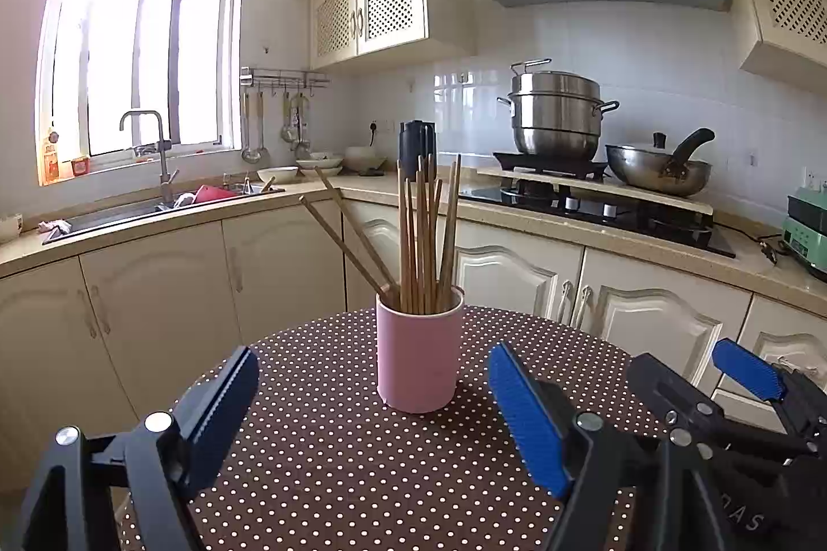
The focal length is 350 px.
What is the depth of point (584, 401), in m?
0.307
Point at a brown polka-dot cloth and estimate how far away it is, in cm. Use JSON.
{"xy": [348, 505], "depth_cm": 22.2}
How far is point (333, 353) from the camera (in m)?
0.429
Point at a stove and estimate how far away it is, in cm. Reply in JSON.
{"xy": [672, 221], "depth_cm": 65.5}
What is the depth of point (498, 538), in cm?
18.1
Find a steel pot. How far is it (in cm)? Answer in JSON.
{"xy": [669, 172], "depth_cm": 57.3}
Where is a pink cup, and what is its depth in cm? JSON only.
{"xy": [418, 348], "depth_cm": 29.8}
